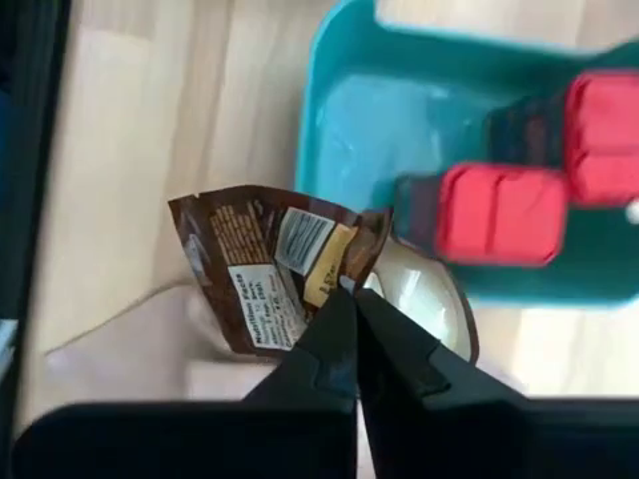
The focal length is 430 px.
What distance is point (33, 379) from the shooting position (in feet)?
0.903

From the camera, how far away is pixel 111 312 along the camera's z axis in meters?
0.280

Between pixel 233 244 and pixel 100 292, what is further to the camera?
pixel 100 292

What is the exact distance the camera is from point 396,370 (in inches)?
2.69

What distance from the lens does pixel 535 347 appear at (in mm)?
319

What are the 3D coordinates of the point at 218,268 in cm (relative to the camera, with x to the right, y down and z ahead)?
(-3.9, 1.1, 16.8)

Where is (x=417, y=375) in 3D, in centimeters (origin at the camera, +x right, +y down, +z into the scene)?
(1.5, 2.1, 6.6)

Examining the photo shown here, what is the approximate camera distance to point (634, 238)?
24.7cm

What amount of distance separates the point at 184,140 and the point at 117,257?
88mm

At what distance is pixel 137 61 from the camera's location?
0.889 feet

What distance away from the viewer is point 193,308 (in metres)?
0.275

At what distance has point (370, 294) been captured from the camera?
4.25 inches

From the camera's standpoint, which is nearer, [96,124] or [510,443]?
[510,443]

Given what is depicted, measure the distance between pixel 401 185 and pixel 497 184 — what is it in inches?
2.85

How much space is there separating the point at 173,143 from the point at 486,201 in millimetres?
193

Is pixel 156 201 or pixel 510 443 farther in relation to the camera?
pixel 156 201

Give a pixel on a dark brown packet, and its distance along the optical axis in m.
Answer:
[269,272], 0.157 m

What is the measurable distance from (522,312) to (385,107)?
0.580 ft
